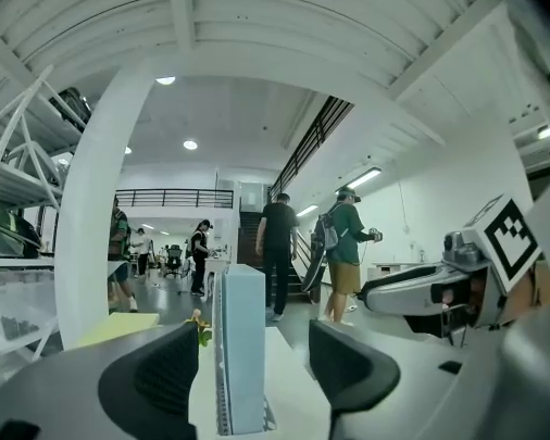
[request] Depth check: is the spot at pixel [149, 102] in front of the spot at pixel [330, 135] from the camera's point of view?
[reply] nope
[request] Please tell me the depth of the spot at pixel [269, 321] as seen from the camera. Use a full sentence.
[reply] The z-distance from the camera to the spot at pixel [269, 321] is 1.90 m.
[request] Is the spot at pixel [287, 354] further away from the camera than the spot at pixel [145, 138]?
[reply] nope
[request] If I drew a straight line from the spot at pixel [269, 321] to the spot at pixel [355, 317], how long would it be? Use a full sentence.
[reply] The actual distance between the spot at pixel [269, 321] and the spot at pixel [355, 317] is close to 1.26 m.
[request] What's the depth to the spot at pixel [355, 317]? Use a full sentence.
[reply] Relative to the camera, the spot at pixel [355, 317] sits at a depth of 2.02 m.
